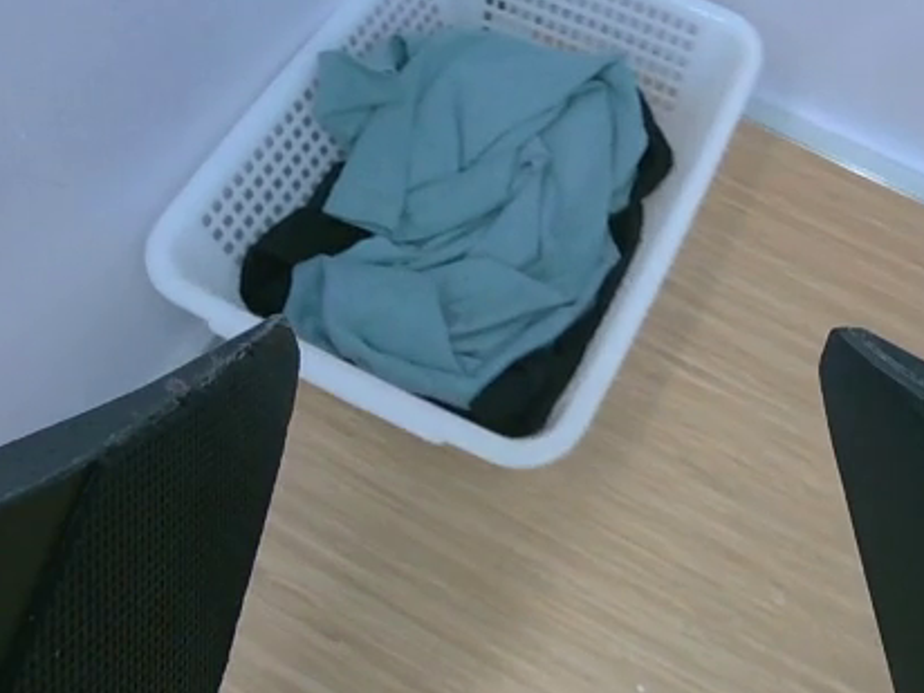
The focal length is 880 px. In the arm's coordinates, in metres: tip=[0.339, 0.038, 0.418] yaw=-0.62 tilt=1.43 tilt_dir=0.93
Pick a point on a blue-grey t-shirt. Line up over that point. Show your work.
Blue-grey t-shirt: at (469, 198)
Going straight down, the gripper lands at: (496, 643)
Gap right in the image ≈ -0.030 m
Gap up in the image ≈ 0.261 m
Image right, in the arm's axes = (cos(yaw), sin(yaw)) = (cos(-0.62), sin(-0.62)) = (0.814, -0.581)
Image up, in the arm's axes = (-sin(yaw), cos(yaw)) = (0.581, 0.814)
Move = gap right * image right + gap up * image up = -0.030 * (0.814, -0.581) + 0.261 * (0.581, 0.814) = (0.127, 0.230) m
Goal = tip + move = (0.339, 0.038) + (0.127, 0.230) = (0.466, 0.268) m
Distance to move = sqrt(0.127^2 + 0.230^2) = 0.263 m
Lined up to begin with (within 0.02 m)? 0.263 >= 0.02, so no
